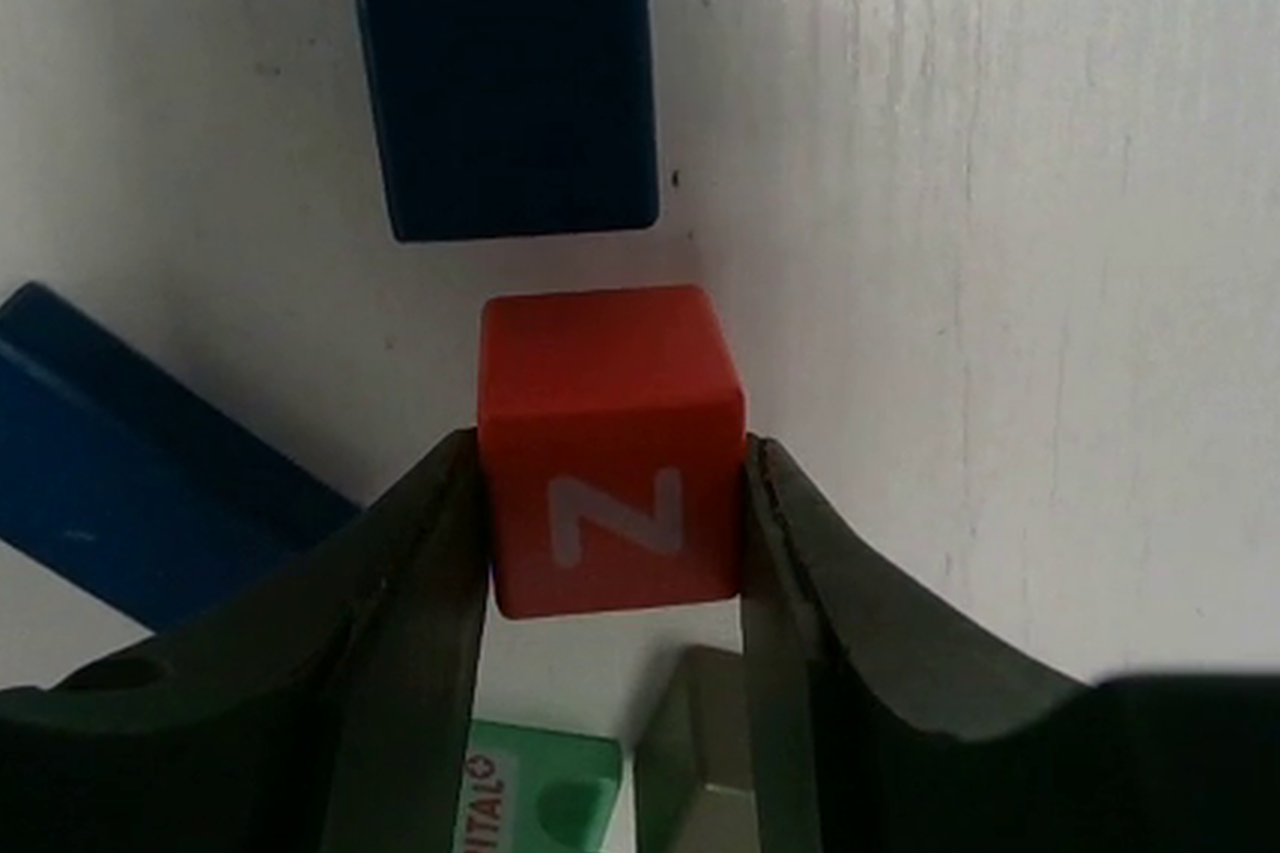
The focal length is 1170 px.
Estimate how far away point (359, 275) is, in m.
0.162
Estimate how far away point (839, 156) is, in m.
0.159
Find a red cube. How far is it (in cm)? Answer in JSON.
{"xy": [610, 448], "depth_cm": 13.0}
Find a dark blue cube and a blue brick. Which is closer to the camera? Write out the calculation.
Dark blue cube: at (511, 82), depth ≈ 12.1 cm
Blue brick: at (102, 457), depth ≈ 15.7 cm
Depths: 12.1 < 15.7
Closer to the camera: dark blue cube
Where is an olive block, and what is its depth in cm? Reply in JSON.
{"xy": [714, 815], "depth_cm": 17.4}
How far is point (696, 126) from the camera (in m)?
0.156
